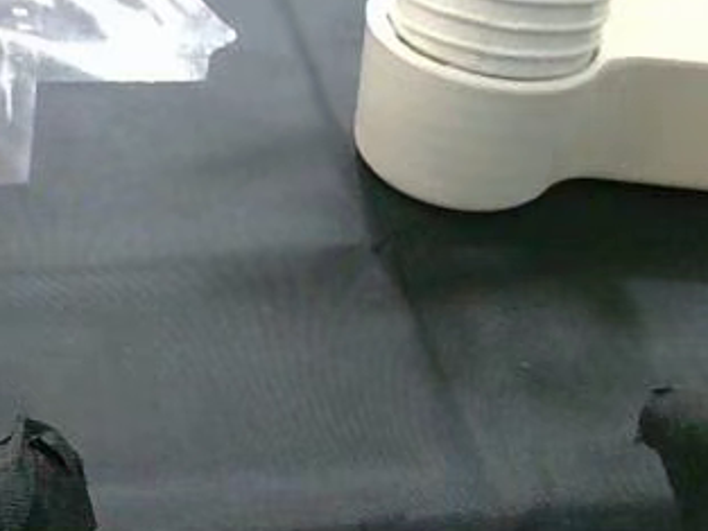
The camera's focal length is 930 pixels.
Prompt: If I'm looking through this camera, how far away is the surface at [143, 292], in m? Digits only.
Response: 0.195

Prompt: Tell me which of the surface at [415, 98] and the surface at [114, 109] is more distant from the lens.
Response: surface at [114, 109]

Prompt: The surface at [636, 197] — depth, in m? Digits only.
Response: 0.246

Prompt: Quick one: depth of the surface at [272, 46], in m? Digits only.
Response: 0.279

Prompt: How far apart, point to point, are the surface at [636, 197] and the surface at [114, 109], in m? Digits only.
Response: 0.139

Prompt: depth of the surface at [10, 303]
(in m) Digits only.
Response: 0.187

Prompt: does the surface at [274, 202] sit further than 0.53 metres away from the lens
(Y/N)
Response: N

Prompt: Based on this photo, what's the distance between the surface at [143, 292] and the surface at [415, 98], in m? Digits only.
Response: 0.075

